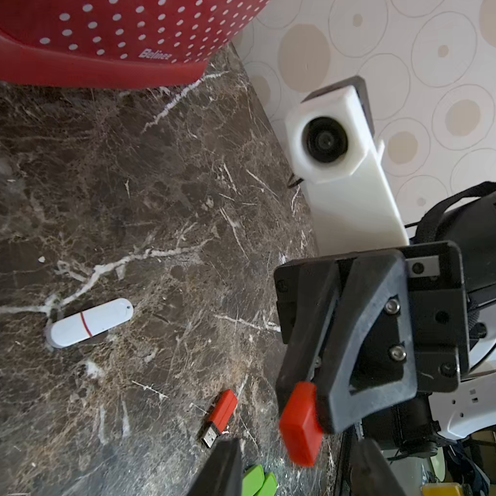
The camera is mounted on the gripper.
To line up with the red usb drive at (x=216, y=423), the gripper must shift left.
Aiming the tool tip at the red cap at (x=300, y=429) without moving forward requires 0.2 centimeters right and 0.7 centimeters up.
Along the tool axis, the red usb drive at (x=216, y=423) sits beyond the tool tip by 14.2 centimeters.
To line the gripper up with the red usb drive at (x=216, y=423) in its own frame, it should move 7.0 centimeters left and 15.7 centimeters down.
